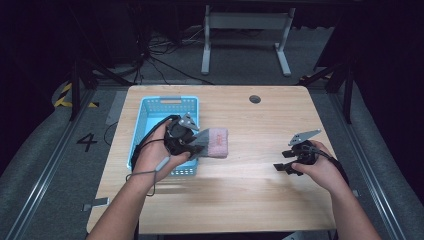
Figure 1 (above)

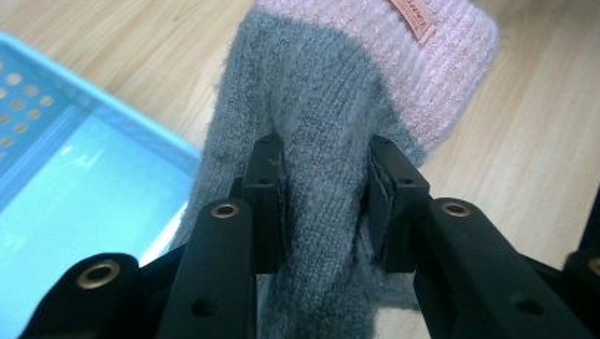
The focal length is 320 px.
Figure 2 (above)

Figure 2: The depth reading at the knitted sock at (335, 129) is nine centimetres.
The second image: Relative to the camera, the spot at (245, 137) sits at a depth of twelve centimetres.
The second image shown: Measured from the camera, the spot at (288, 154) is ten centimetres away.
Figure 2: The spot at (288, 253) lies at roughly nine centimetres from the camera.
